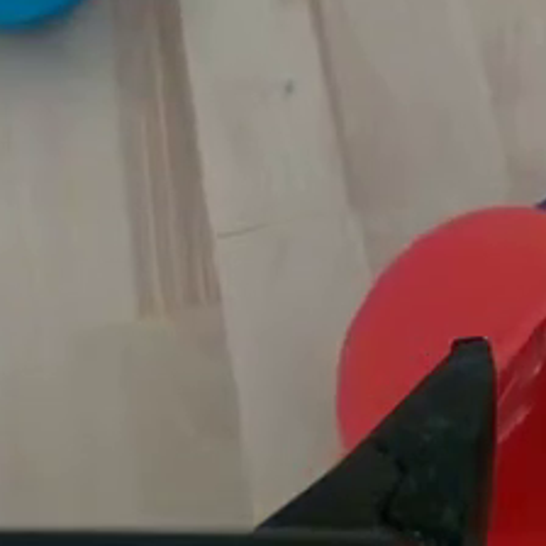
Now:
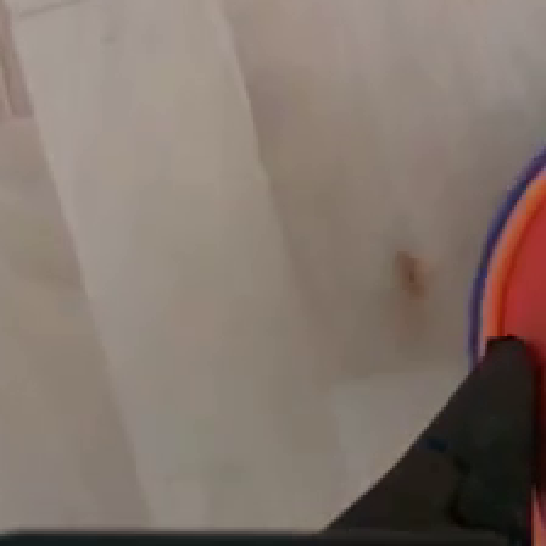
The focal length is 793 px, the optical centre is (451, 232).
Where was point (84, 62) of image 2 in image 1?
[260, 268]
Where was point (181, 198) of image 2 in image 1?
[319, 371]
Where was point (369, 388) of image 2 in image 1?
hidden
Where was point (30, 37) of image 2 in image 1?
[225, 250]
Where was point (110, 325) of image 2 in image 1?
[257, 467]
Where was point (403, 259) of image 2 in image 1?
hidden
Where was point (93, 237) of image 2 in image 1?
[252, 398]
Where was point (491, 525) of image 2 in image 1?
on the gripper
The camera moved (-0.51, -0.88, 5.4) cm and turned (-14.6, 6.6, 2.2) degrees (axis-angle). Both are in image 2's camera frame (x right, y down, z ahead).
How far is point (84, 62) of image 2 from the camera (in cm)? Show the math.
Same point in image 1: (260, 268)
Lens distortion: small
Corrected for the turn = (260, 268) rotated by (14.6, -6.6, -2.2) degrees = (152, 71)
Parallax in x = 152 - 84 = 68 px
Pixels from centre = 152 - 451 = -299 px
Depth = (focal length × move right - pixels from centre × move ahead) / parallax = (793 × (-0.51) - (-299) × 5.4) / 68 = (-404.43 - (-1614.6)) / 68 = 1210.17 / 68 = 17.8 cm
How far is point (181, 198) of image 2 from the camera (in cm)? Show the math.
Same point in image 1: (319, 371)
Lens distortion: small
Corrected for the turn = (319, 371) rotated by (14.6, -6.6, -2.2) degrees = (226, 175)
Parallax in x = 226 - 181 = 45 px
Pixels from centre = 226 - 451 = -225 px
Depth = (focal length × move right - pixels from centre × move ahead) / parallax = (793 × (-0.51) - (-225) × 5.4) / 45 = (-404.43 - (-1215)) / 45 = 810.57 / 45 = 18.0 cm
